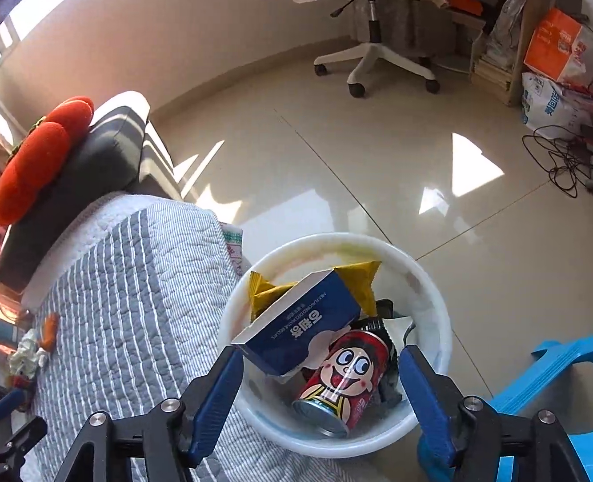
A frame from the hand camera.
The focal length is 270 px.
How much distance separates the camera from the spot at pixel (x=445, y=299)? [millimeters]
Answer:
482 mm
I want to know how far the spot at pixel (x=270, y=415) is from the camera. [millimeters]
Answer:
181 mm
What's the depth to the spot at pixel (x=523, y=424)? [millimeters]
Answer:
47 mm
